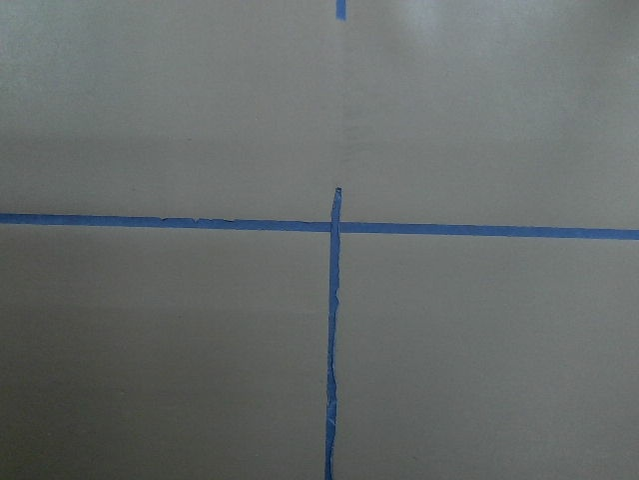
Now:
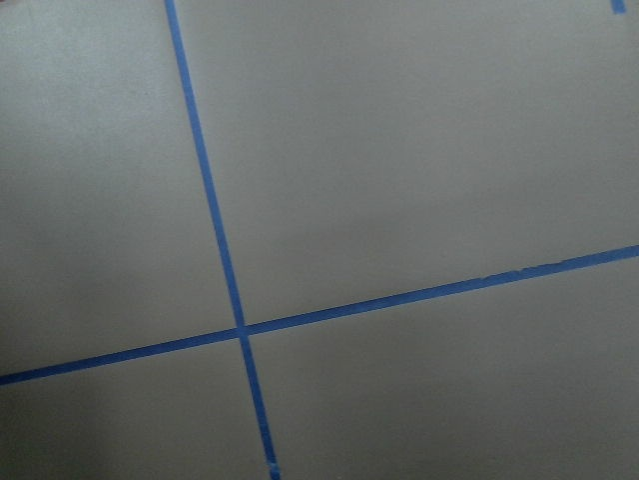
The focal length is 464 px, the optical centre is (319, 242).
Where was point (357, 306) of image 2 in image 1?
[39, 217]
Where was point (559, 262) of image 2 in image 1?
[232, 220]
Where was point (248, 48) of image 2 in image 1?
out of view
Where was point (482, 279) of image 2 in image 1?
[161, 219]
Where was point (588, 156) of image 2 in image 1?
[281, 133]
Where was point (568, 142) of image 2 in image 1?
[268, 117]
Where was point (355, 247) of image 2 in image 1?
[54, 161]
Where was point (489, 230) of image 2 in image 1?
[180, 176]
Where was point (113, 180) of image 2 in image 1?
out of view
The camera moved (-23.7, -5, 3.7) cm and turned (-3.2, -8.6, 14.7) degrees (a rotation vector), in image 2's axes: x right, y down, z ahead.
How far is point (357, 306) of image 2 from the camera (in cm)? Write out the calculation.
Match in image 1: (39, 217)
Lens distortion: small
With the camera's turn undone = (39, 217) rotated by (3.2, 8.6, -14.7) degrees = (125, 252)
Parallax in x = 125 - 357 = -232 px
Pixels from centre = 125 - 319 = -194 px
Depth = (focal length * move right - pixels from centre * move ahead) / parallax = (464 * (-23.7) - (-194) * 3.7) / (-232) = (-10996.8 - (-717.8)) / (-232) = -10279 / (-232) = 44.3 cm
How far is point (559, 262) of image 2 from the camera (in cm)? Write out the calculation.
Match in image 1: (232, 220)
Lens distortion: small
With the camera's turn undone = (232, 220) rotated by (3.2, 8.6, -14.7) degrees = (296, 208)
Parallax in x = 296 - 559 = -263 px
Pixels from centre = 296 - 319 = -23 px
Depth = (focal length * move right - pixels from centre * move ahead) / parallax = (464 * (-23.7) - (-23) * 3.7) / (-263) = (-10996.8 - (-85.1)) / (-263) = -10911.7 / (-263) = 41.5 cm
